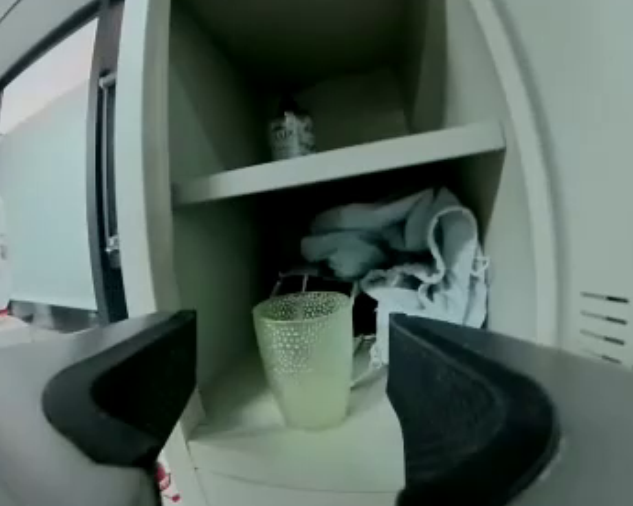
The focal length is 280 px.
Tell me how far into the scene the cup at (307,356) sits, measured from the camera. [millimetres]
194 millimetres
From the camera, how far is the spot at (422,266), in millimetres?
309 millimetres
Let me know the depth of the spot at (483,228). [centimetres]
24.9 centimetres
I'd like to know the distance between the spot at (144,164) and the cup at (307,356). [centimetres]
17.7 centimetres
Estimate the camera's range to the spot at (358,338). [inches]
13.3 inches
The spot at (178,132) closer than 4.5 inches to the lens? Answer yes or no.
no
